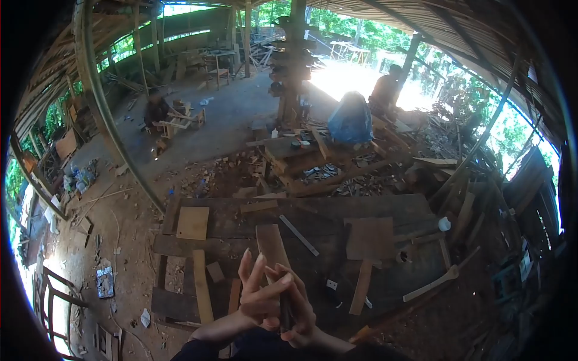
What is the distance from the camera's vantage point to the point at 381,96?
2005 millimetres

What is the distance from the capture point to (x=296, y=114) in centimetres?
263.8

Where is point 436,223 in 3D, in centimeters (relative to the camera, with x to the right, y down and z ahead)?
(123.0, 31.1, 117.0)

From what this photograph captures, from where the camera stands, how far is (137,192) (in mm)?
1777

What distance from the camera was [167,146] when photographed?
92.35 inches

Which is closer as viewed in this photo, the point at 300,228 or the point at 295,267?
the point at 295,267

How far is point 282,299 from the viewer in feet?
0.761

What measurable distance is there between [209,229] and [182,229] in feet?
0.550

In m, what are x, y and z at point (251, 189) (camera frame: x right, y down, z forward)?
(-0.427, 0.035, 2.039)

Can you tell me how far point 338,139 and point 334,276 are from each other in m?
1.001

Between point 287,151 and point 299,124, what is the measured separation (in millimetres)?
1512

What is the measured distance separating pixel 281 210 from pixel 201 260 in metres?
0.558

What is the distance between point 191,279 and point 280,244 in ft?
1.656

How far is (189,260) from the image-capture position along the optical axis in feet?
2.673

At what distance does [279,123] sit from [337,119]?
1727mm

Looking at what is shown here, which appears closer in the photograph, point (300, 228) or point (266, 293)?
point (266, 293)

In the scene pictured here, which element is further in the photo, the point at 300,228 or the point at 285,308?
the point at 300,228

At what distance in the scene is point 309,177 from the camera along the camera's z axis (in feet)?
7.261

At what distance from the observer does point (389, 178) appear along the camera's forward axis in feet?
7.882

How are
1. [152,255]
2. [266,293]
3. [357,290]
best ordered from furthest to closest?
[152,255], [357,290], [266,293]

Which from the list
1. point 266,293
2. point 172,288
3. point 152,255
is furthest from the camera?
point 152,255

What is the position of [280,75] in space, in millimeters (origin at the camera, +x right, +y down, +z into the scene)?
(-129, -1639, 2376)

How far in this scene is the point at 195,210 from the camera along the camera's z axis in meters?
1.021
